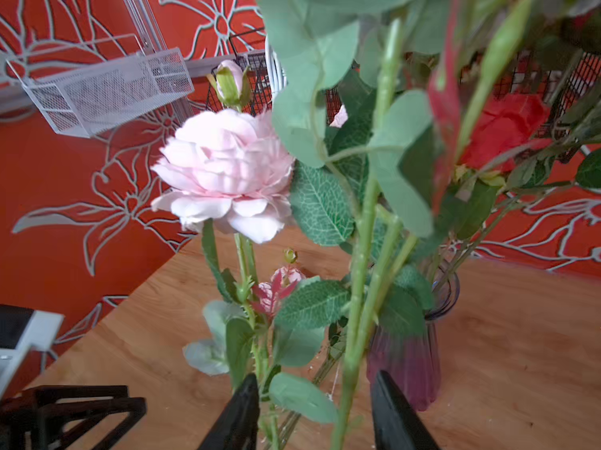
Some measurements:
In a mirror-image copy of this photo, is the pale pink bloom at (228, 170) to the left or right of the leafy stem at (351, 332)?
Right

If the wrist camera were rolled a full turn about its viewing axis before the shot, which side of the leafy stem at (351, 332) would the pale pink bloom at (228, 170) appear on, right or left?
Left

